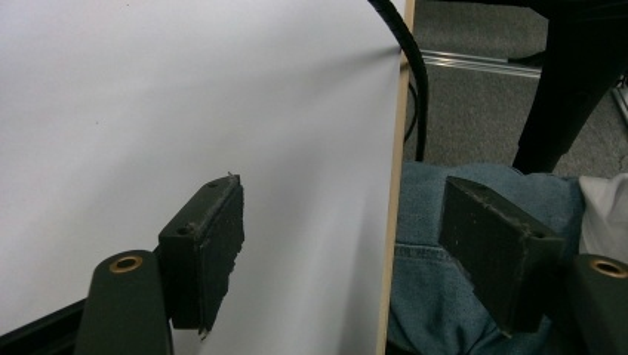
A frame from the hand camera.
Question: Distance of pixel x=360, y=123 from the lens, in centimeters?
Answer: Approx. 21.2 centimeters

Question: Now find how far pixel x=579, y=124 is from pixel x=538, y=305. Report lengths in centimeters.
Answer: Approx. 45.1 centimeters

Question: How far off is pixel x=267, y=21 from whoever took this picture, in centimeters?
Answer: Approx. 28.2 centimeters

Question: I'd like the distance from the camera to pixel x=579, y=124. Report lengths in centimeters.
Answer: Approx. 40.4 centimeters

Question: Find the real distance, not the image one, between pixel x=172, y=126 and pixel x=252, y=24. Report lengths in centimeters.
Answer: Approx. 12.7 centimeters

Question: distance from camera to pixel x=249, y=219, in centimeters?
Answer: Approx. 17.3 centimeters

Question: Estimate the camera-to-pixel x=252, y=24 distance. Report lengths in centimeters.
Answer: Approx. 27.9 centimeters

